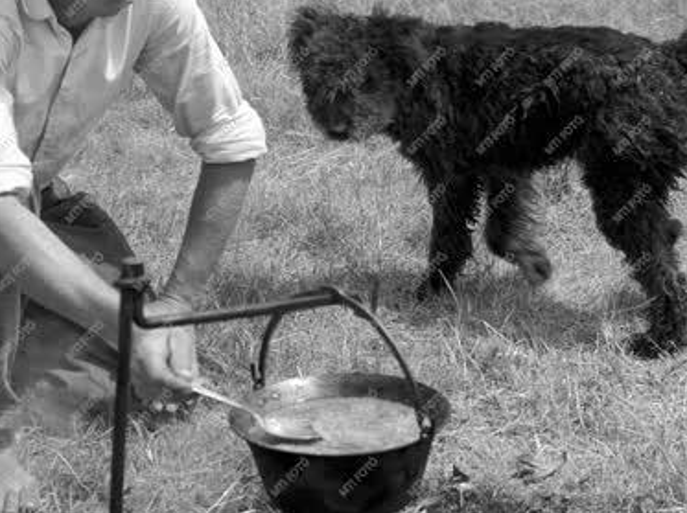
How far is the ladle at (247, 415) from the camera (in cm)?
298.0
